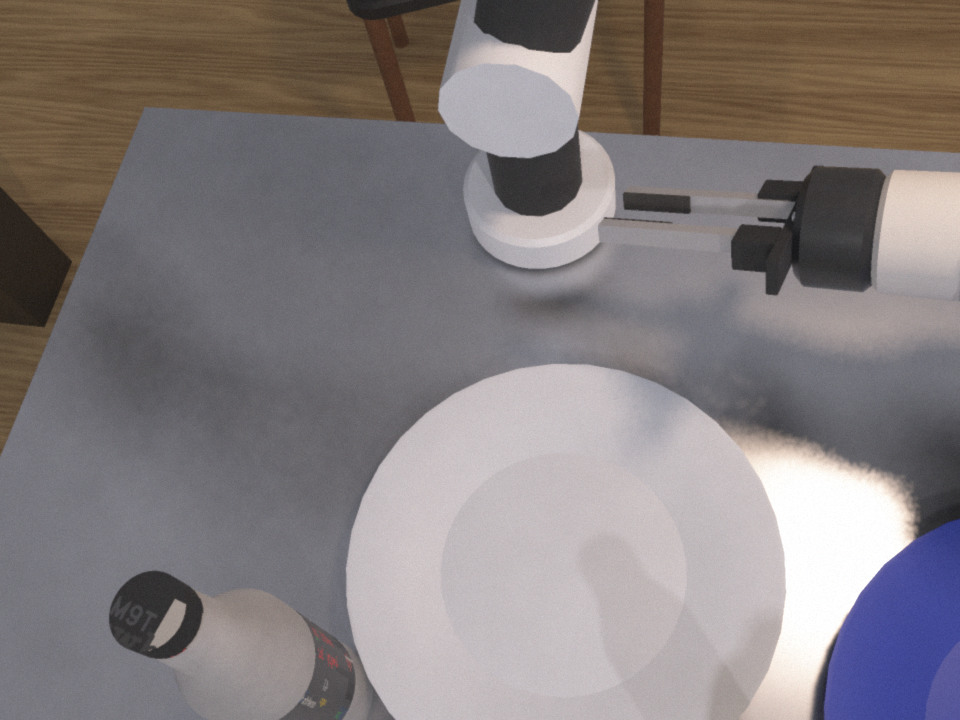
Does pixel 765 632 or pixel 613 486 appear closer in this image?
pixel 765 632

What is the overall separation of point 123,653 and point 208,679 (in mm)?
222

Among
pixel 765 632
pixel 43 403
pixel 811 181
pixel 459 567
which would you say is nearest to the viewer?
pixel 811 181

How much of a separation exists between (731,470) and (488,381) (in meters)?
0.16

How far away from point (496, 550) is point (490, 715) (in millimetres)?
95

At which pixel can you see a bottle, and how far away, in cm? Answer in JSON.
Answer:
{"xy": [240, 652], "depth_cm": 41.1}

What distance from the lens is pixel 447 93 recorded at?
1.764 ft

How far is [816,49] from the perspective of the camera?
1.70 meters

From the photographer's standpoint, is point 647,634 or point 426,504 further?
point 426,504

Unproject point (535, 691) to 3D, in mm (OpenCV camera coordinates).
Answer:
(31, 186, 550)

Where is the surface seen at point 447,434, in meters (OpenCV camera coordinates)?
(-0.020, 0.047, 0.614)

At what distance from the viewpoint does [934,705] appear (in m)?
0.52

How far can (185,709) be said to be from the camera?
22.74 inches

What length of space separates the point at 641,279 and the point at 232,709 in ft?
1.25

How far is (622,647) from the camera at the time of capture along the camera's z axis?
1.819 feet

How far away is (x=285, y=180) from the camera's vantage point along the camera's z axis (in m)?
0.74

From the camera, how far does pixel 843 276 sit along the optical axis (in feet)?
1.57

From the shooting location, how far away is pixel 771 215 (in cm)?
52.7
